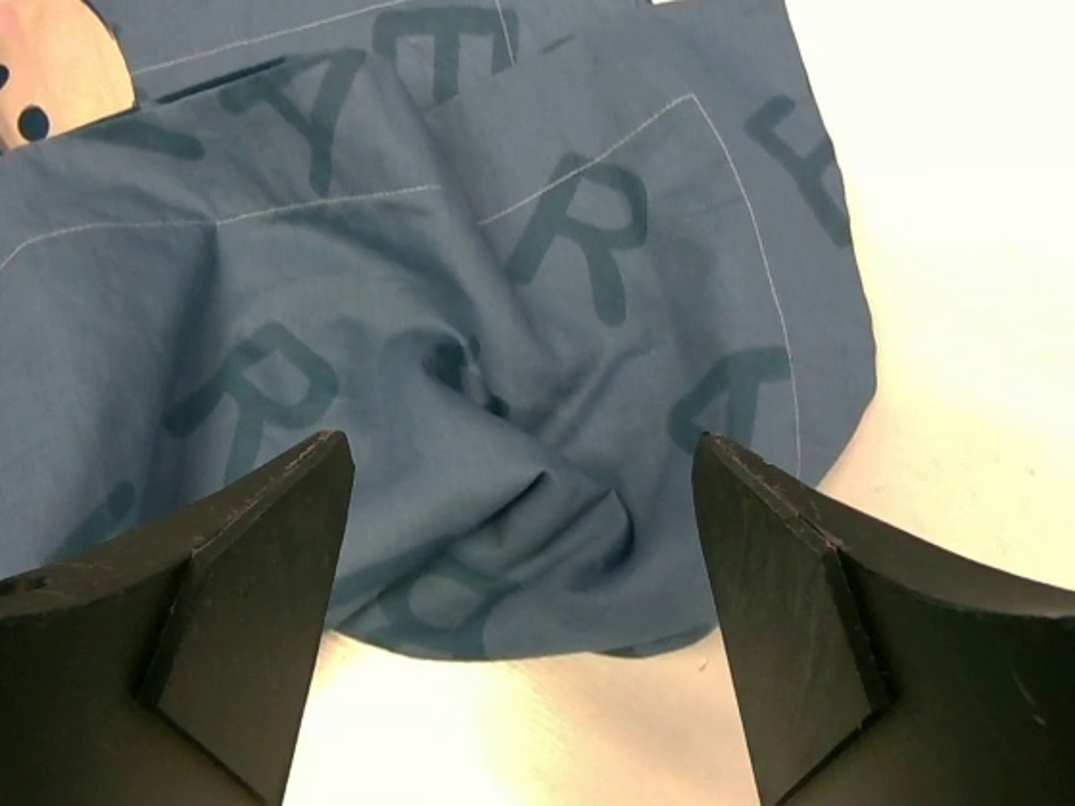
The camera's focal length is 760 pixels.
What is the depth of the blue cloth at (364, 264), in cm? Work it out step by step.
Real span ≈ 20.9 cm
Edges: (336, 50), (416, 653)
Span in the image = √((416 - 336)² + (653 - 50)²) = 608 px
Distance = focal length × real span / span in the image = 760 × 20.9 / 608 = 26.1 cm
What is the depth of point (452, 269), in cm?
27.7
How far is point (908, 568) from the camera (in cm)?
7.8
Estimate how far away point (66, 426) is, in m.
0.241
